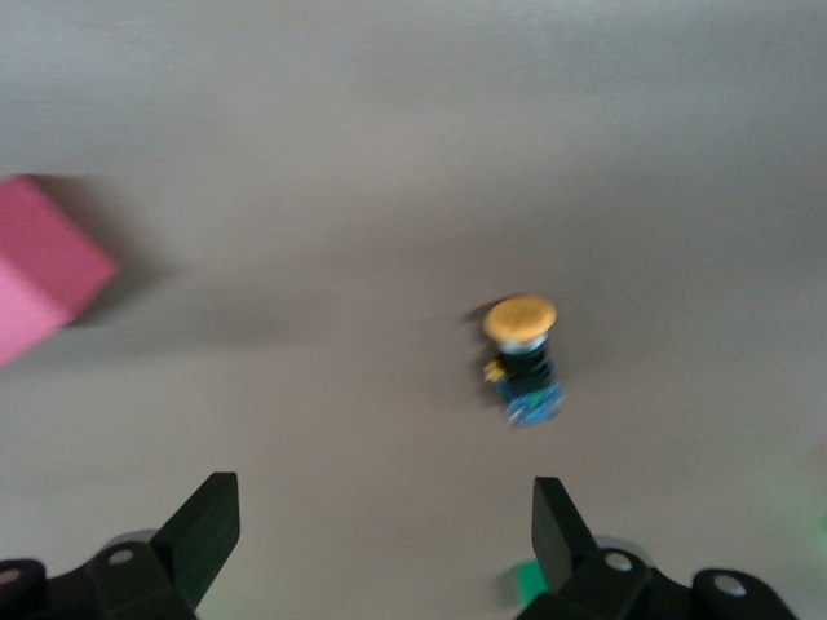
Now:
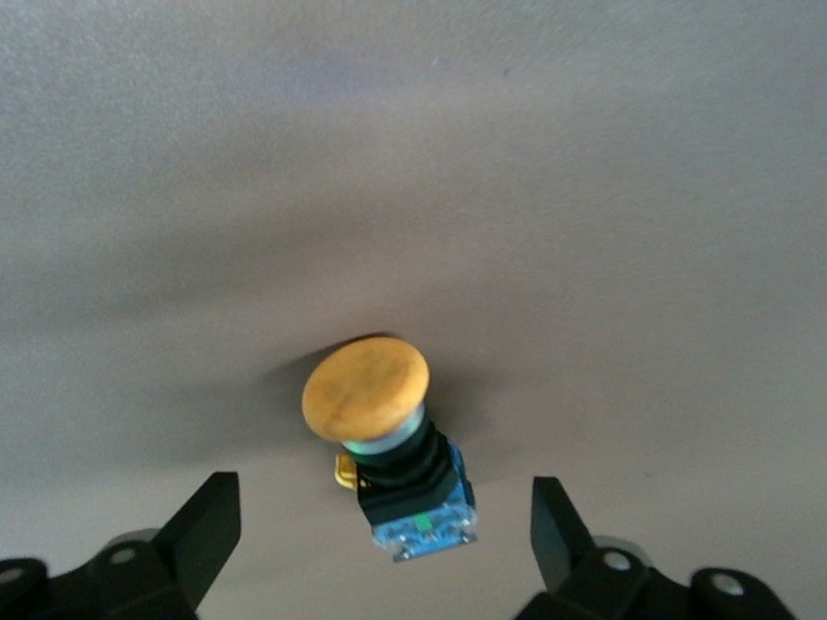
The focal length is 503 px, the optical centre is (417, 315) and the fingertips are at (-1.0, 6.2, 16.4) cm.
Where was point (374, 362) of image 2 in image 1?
[524, 307]
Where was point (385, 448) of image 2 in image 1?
[523, 352]
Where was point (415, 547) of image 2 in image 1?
[526, 417]
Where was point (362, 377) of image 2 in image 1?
[520, 313]
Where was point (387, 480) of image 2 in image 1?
[521, 371]
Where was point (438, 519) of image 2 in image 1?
[542, 399]
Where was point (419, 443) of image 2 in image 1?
[539, 352]
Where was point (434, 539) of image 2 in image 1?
[537, 412]
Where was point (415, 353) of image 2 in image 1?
[545, 304]
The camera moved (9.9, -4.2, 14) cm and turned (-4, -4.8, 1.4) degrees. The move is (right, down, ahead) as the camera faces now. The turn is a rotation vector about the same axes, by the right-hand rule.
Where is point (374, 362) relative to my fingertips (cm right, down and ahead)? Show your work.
Same point in image 1: (524, 307)
Lens distortion: small
With the camera's turn undone = (524, 307) rotated by (4, 4.8, -1.4) degrees = (569, 268)
Disparity in x = 569 - 374 = 195 px
Pixels from centre = 569 - 417 = 152 px
Depth = (focal length * move right - pixels from centre * move ahead) / disparity = (503 * 9.9 - 152 * 14) / 195 = (4979.7 - 2128) / 195 = 2851.7 / 195 = 14.6 cm
Right of the camera = (x - centre x) * depth / focal length = (374 - 417) * 14.6 / 503 = -1.2 cm
Down from the camera = (y - centre y) * depth / focal length = (362 - 315) * 14.6 / 503 = 1.4 cm
Offset = (right, down, depth) - fingertips = (-1.2, 1.4, 14.6) - (-1.0, 6.2, 16.4) = (-0.2, -4.8, -1.8) cm
Would closing now pinch that exact spot? no
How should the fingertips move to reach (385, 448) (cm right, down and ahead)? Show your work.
Same point in image 1: (523, 352)
Lens distortion: small
With the camera's turn undone = (523, 352) rotated by (4, 4.8, -1.4) degrees = (568, 314)
Disparity in x = 568 - 385 = 183 px
Pixels from centre = 568 - 417 = 151 px
Depth = (focal length * move right - pixels from centre * move ahead) / disparity = (503 * 9.9 - 151 * 14) / 183 = (4979.7 - 2114) / 183 = 2865.7 / 183 = 15.7 cm
Right of the camera = (x - centre x) * depth / focal length = (385 - 417) * 15.7 / 503 = -1.0 cm
Down from the camera = (y - centre y) * depth / focal length = (448 - 315) * 15.7 / 503 = 4.2 cm
Offset = (right, down, depth) - fingertips = (-1.0, 4.2, 15.7) - (-1.0, 6.2, 16.4) = (0.0, -2.0, -0.7) cm
Would closing now pinch that exact spot? no
